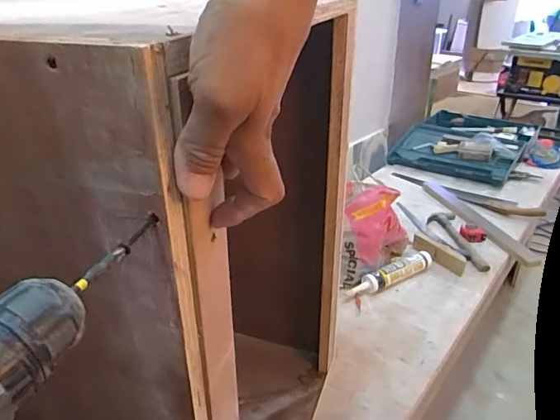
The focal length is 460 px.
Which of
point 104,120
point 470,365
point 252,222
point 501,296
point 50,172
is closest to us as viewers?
point 104,120

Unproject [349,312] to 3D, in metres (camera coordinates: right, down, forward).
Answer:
(0.164, 0.243, 1.092)

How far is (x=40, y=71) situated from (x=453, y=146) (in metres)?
1.721

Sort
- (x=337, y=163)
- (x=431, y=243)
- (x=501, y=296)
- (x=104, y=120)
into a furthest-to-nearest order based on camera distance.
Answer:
(x=501, y=296)
(x=431, y=243)
(x=337, y=163)
(x=104, y=120)

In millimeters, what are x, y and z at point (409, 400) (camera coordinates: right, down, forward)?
(243, 357, 866)

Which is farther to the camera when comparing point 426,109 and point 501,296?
point 426,109

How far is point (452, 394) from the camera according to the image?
1477 mm

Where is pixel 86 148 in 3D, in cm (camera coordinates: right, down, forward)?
(-11.1, -3.5, 26.5)

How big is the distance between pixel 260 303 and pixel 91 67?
0.777 metres

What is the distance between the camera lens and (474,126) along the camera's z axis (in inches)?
78.57

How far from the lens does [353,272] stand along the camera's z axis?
1.148 meters

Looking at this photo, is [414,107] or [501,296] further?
[414,107]

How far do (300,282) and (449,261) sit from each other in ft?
1.656

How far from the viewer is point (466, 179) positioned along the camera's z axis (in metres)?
1.656

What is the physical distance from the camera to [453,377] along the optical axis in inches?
60.20

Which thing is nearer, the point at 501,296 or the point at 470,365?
the point at 470,365

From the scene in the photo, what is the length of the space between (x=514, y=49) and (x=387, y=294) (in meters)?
1.956

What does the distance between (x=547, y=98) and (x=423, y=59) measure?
69.3 centimetres

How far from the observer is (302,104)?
0.775 m

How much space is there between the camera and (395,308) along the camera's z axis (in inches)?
42.85

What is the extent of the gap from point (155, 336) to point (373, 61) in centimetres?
166.7

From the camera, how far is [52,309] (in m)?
0.195

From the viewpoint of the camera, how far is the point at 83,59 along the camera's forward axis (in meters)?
0.240
